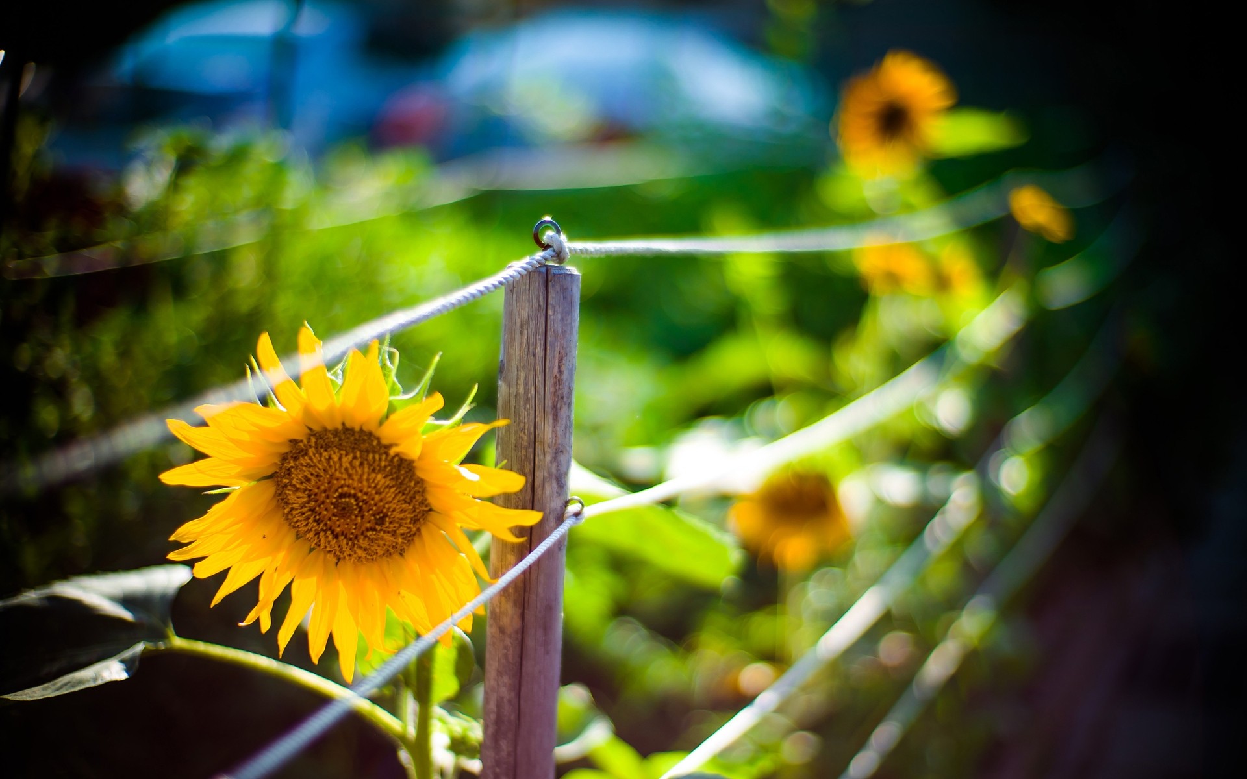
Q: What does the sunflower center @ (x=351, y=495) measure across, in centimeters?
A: 6.7 cm
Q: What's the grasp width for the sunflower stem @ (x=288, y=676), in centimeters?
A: 0.7 cm
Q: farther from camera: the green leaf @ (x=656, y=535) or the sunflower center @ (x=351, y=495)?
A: the green leaf
